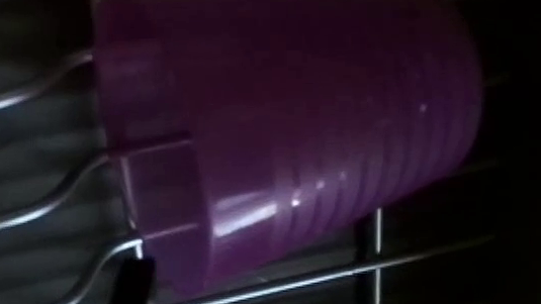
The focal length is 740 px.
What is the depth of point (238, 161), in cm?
15.3
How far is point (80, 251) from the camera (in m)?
0.239
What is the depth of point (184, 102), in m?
0.151
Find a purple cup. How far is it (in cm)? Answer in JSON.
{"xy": [305, 104], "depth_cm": 16.1}
